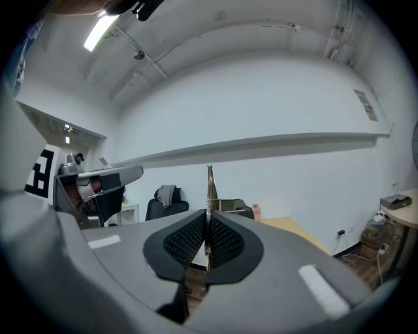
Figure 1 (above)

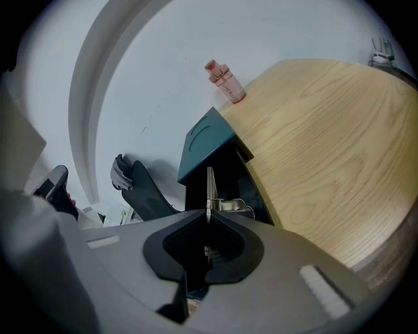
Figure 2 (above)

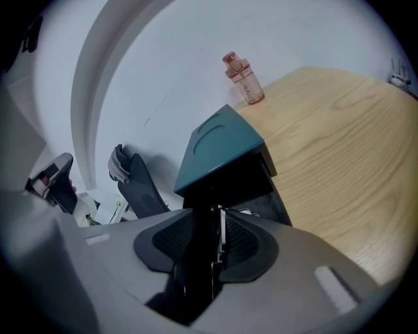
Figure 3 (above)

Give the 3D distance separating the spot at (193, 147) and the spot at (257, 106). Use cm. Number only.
26.0
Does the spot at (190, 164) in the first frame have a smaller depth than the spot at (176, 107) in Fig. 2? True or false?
false
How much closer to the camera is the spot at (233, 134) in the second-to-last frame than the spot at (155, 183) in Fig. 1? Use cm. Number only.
115.9
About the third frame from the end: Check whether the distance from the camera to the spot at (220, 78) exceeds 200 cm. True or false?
false
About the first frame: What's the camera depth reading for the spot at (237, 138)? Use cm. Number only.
85.1
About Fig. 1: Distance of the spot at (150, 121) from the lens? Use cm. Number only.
136.3
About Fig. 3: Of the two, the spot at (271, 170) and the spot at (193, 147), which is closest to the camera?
spot at (271, 170)
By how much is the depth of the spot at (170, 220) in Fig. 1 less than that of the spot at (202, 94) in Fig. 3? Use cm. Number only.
32.2
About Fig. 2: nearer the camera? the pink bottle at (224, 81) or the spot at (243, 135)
spot at (243, 135)
